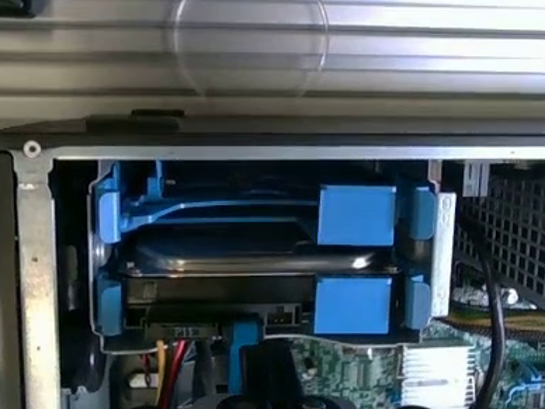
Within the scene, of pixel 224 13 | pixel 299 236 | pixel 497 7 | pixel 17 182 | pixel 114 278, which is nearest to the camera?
pixel 17 182

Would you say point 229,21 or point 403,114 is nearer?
point 229,21

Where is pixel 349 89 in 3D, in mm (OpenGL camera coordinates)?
(48, 72, -346)

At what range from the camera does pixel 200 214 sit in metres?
0.212

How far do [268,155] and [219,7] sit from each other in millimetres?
189

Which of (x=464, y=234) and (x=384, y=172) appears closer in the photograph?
(x=384, y=172)

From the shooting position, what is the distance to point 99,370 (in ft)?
0.683

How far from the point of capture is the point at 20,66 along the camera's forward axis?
314 millimetres

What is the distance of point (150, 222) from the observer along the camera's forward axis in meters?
0.199

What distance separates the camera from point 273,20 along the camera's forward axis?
1.087 feet

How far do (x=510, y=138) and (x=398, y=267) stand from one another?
0.059m

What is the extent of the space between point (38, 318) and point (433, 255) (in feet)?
0.434

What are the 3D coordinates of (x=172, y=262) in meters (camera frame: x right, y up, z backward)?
(-0.036, -0.020, -0.196)

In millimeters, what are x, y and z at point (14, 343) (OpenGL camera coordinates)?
(-80, -43, -168)

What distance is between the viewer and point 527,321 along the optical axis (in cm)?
27.6

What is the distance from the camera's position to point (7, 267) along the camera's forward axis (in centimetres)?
16.4

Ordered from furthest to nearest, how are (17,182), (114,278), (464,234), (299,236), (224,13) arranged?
(224,13) → (464,234) → (299,236) → (114,278) → (17,182)

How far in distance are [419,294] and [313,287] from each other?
0.035m

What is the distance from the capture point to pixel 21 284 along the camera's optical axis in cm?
16.6

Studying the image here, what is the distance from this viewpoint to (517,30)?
0.356 meters

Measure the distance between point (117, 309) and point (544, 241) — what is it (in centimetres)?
17.0

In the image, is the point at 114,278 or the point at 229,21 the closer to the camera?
the point at 114,278

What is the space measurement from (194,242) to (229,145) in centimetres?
5.3
